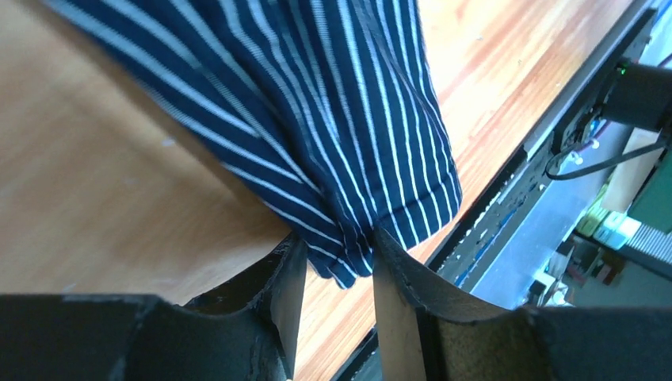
> From the camera, how far is the spot at pixel <297, 65>?
A. 10.8 cm
B. 23.4 cm
C. 5.0 cm
D. 2.3 cm
A. 10.8 cm
> please estimate depth for the spot at pixel <355, 271>
A. 61.4 cm
B. 25.1 cm
C. 39.3 cm
D. 16.0 cm
D. 16.0 cm
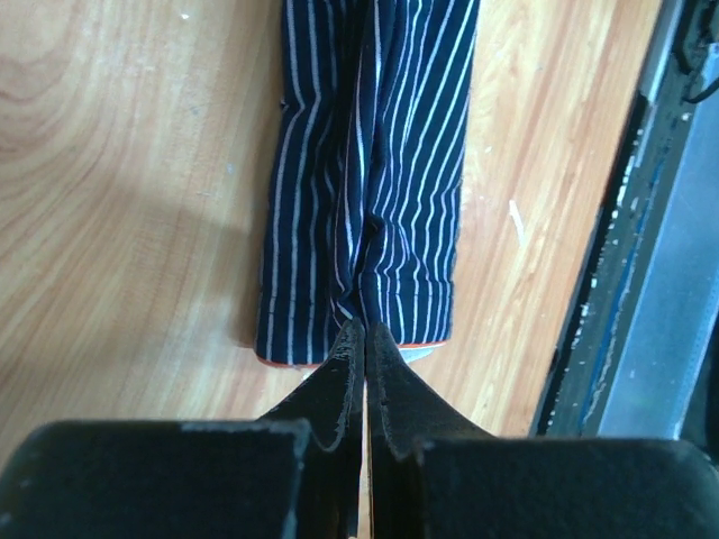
> From the camera, how far is the spot at pixel <180, 54>?
A. 6.9 cm
B. 3.5 cm
C. 13.9 cm
D. 28.0 cm
C. 13.9 cm
> please estimate depth for the spot at pixel <360, 39>
A. 80.5 cm
B. 47.5 cm
C. 16.5 cm
D. 28.0 cm
C. 16.5 cm
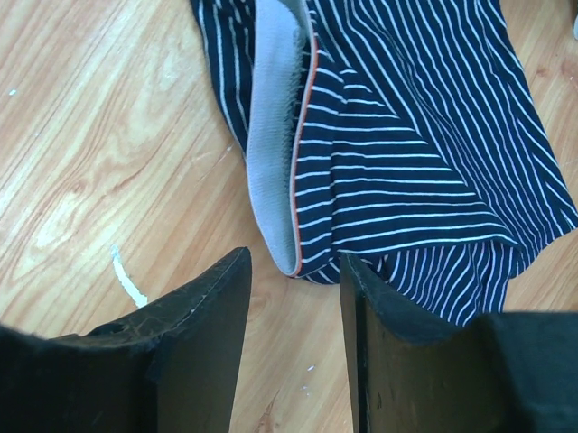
> From the camera, how far is the spot at pixel <137, 299>?
A. 29.5 cm
B. 17.2 cm
B. 17.2 cm
> please estimate depth for the spot at pixel <545, 153>
A. 22.9 cm
B. 10.9 cm
C. 7.5 cm
D. 15.8 cm
A. 22.9 cm
